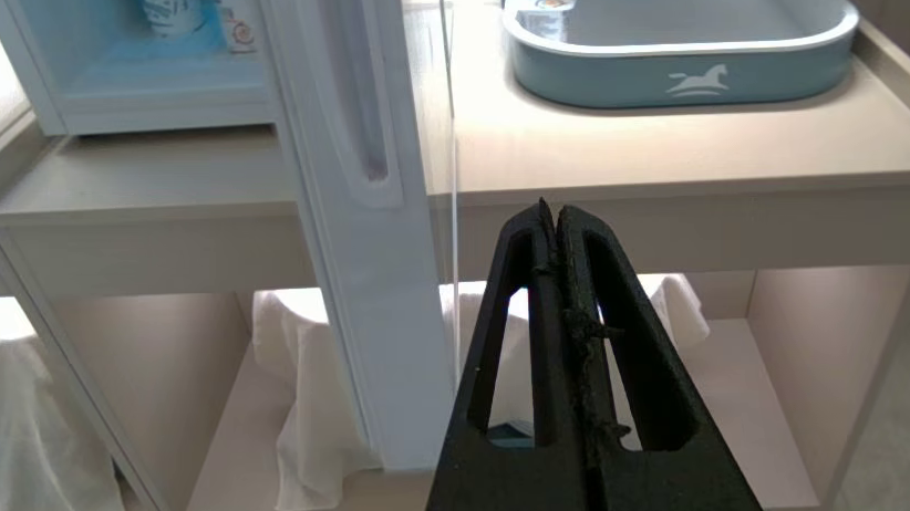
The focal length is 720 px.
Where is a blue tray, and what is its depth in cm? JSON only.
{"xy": [680, 68], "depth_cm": 65.4}
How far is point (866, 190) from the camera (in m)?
0.594
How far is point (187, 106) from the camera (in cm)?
65.0
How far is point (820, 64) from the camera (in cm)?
66.3
